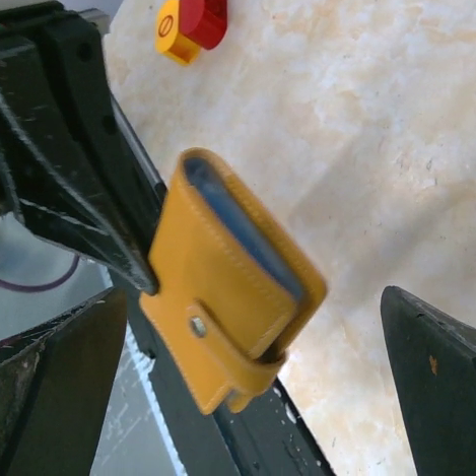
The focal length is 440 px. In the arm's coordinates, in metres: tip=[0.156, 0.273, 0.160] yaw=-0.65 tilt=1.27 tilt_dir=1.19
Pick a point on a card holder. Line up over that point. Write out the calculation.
Card holder: at (236, 300)
Where the gripper would land: (253, 295)
Gap right in the picture ~ -0.010 m
Gap up in the picture ~ 0.000 m
Picture right, in the arm's axes = (cos(yaw), sin(yaw)) = (cos(-0.65), sin(-0.65)) = (0.796, -0.605)
Picture up, in the arm's axes = (-sin(yaw), cos(yaw)) = (0.605, 0.796)
Move = gap right * picture right + gap up * picture up = -0.010 * (0.796, -0.605) + 0.000 * (0.605, 0.796) = (-0.008, 0.006) m
Goal = tip + move = (0.156, 0.273) + (-0.008, 0.006) = (0.148, 0.279) m
Length of the move = sqrt((-0.008)**2 + 0.006**2) = 0.010 m
Lined up to begin with (within 0.02 m)? 0.010 < 0.02, so yes
